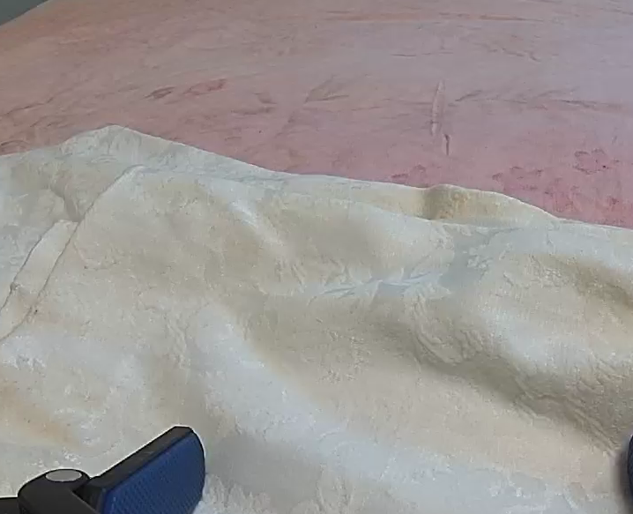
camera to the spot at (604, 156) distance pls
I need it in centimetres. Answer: 28.3 centimetres
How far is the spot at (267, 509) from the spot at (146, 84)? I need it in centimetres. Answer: 38.3 centimetres
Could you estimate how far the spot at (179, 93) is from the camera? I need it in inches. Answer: 16.6 inches
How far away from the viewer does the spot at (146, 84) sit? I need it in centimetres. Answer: 44.7 centimetres
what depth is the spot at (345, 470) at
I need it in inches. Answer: 4.9 inches
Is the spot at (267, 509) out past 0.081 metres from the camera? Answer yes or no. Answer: yes
